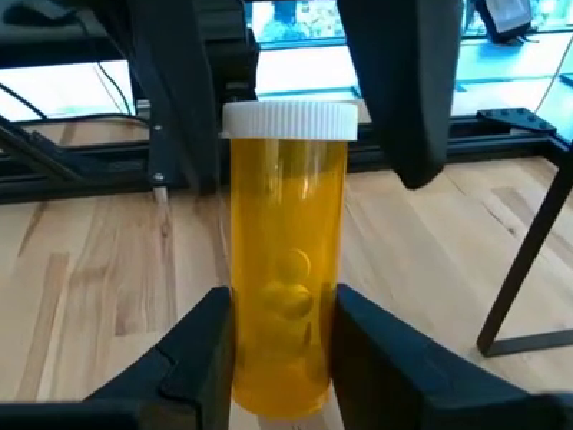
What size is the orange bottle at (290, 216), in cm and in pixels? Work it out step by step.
Actual span ≈ 6.3 cm
Endpoints: (290, 101), (290, 419)
Apparent span = 419 − 101 = 318 px
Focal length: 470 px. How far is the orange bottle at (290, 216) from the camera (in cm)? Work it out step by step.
Depth = focal length × actual span ÷ apparent span = 470 × 6.3 ÷ 318 = 9.3 cm
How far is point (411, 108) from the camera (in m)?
0.090
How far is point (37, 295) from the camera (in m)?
0.351
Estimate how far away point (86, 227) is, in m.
0.419
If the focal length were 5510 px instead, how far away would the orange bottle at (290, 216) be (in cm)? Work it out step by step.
Depth = focal length × actual span ÷ apparent span = 5510 × 6.3 ÷ 318 = 109.2 cm
